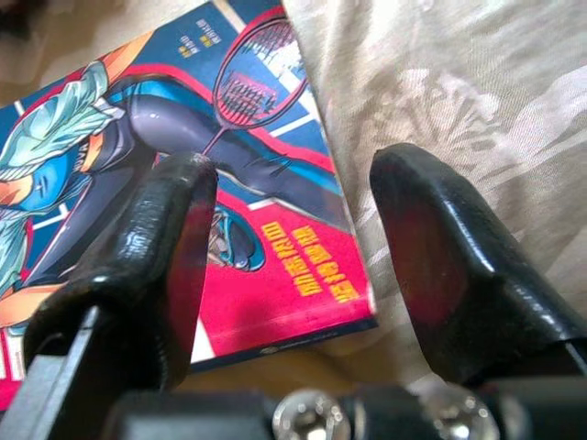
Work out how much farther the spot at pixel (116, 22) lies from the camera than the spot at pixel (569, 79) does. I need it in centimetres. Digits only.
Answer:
8.8
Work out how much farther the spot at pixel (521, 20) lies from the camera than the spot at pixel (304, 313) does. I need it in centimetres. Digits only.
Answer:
2.7
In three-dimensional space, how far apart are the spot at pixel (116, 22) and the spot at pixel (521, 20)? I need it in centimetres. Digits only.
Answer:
20.6
